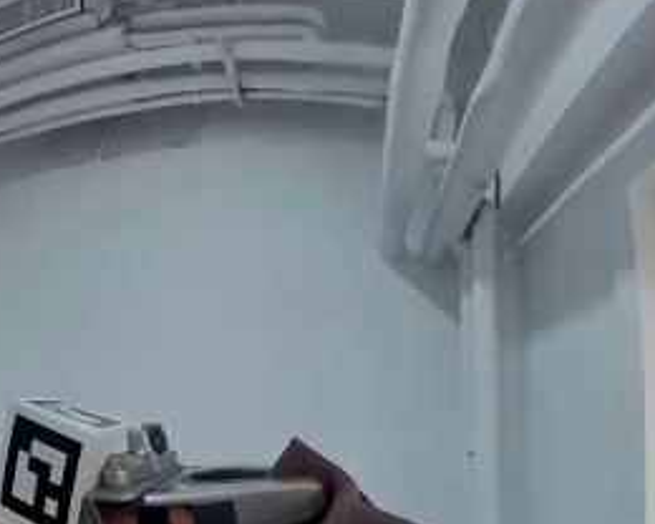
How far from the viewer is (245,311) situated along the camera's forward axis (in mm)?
1966

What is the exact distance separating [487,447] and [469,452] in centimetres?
12.0

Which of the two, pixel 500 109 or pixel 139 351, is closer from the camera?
pixel 500 109

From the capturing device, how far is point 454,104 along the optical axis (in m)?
1.89

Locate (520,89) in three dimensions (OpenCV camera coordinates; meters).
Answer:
(0.397, -0.425, 0.836)

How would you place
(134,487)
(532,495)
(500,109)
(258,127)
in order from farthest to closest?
(258,127), (532,495), (500,109), (134,487)

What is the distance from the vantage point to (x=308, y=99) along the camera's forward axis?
206.7 centimetres

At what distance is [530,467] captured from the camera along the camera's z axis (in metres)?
1.17

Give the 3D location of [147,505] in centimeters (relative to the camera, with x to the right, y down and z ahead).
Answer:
(-11.6, 12.7, 20.2)

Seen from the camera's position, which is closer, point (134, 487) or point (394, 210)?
point (134, 487)

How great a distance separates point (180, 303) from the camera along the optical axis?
203.0 cm

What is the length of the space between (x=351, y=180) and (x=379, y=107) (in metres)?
0.39

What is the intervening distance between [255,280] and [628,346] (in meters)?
1.68

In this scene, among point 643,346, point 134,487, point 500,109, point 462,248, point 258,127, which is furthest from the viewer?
point 258,127

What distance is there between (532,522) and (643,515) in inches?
29.38

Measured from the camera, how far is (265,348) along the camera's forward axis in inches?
74.26

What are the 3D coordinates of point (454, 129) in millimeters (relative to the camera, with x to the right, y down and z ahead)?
(552, -651, 1831)

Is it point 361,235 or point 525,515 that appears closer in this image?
point 525,515

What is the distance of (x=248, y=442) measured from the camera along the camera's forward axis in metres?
1.74

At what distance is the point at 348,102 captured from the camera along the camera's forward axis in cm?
203.5

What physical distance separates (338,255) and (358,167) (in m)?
0.51

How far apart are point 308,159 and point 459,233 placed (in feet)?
3.36

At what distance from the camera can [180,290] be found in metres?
2.06
